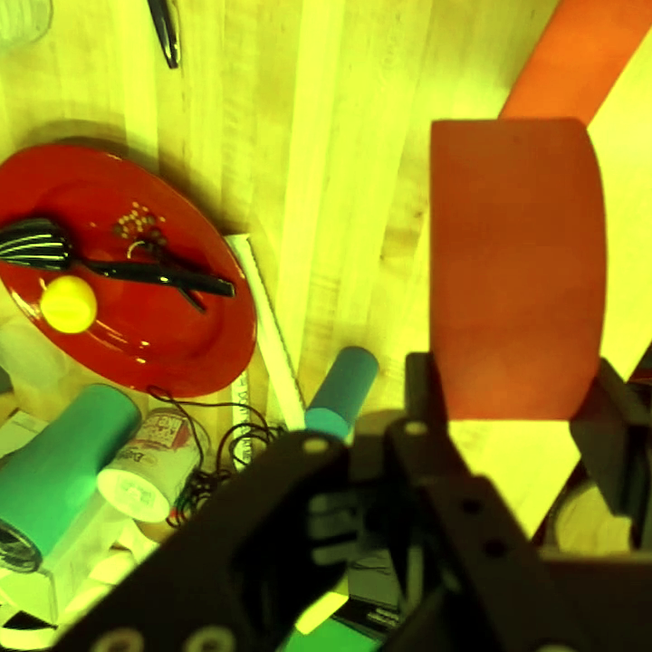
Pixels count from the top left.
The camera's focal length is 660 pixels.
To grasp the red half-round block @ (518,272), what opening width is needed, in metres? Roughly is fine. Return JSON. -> {"estimate_m": 0.04}
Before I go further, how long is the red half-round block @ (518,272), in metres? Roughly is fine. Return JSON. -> {"estimate_m": 0.07}
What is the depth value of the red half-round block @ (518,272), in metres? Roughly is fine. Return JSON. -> {"estimate_m": 0.15}
